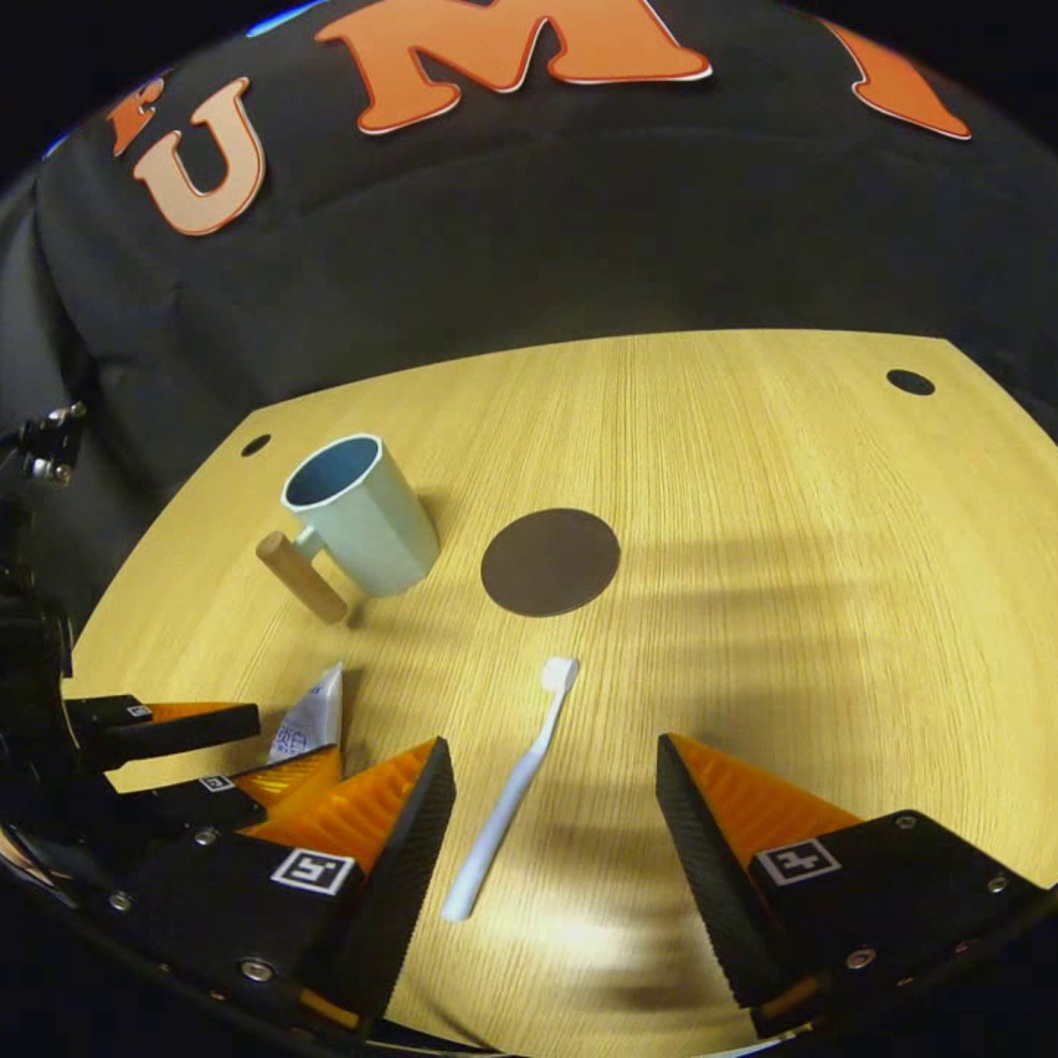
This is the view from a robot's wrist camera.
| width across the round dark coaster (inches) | 3.7 |
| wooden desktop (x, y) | (847,588) |
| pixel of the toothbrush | (512,794) |
